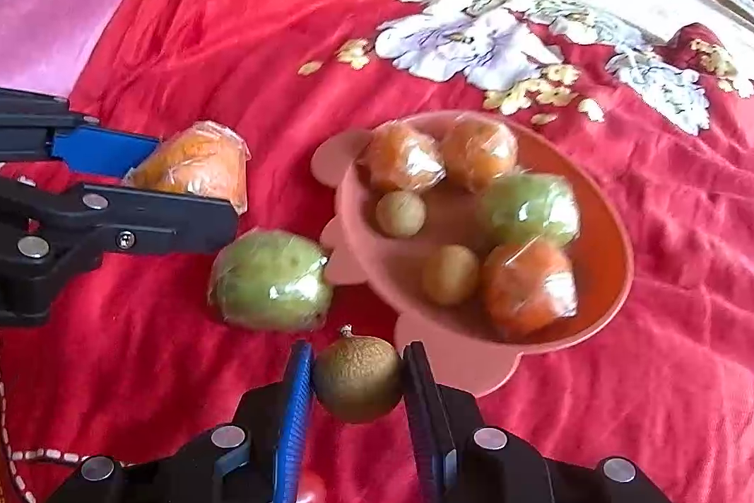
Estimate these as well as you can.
Identify which is larger in the physical world, the wrapped green fruit located at (270, 281) or the small brown fruit located at (359, 378). Format: JSON
Answer:
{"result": "wrapped green fruit"}
which way does the pink plate located at (610, 310) need to move to get to the wrapped green fruit located at (270, 281)? left or right? Format: JSON
Answer:
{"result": "left"}
In the frame, is the pink plate located at (610, 310) to the right or to the left of the red tomato located at (307, 499)? Format: JSON
Answer:
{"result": "right"}
Does sliding the wrapped green fruit located at (270, 281) across to the small brown fruit located at (359, 378) bring it closer to the camera or take it farther from the camera? Format: JSON
Answer:
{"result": "closer"}
Judging by the image, which way, down or up, should the wrapped green fruit located at (270, 281) go to reach the small brown fruit located at (359, 378)? Format: JSON
Answer:
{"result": "down"}
